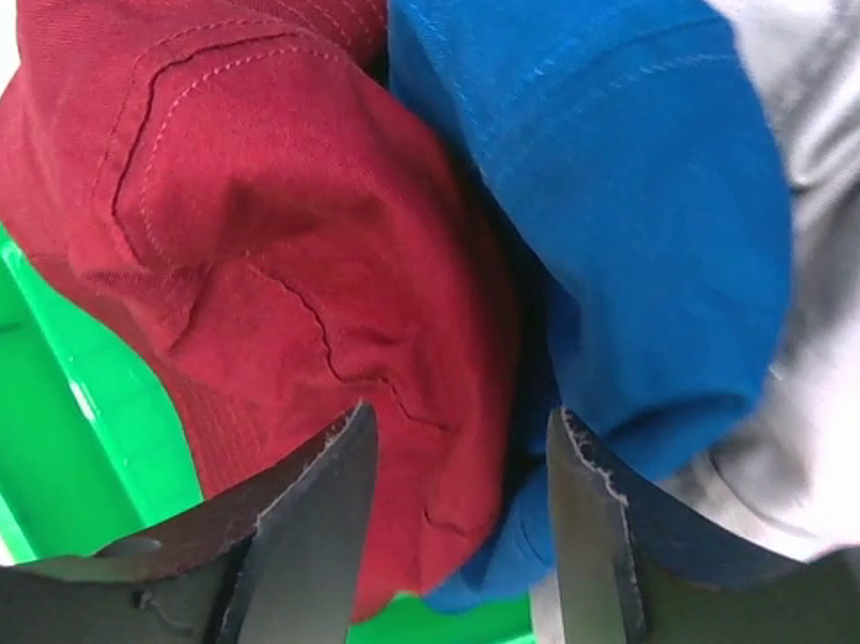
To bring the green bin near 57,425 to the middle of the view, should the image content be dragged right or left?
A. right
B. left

A

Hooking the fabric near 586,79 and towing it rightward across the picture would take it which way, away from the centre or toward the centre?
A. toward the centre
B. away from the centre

B

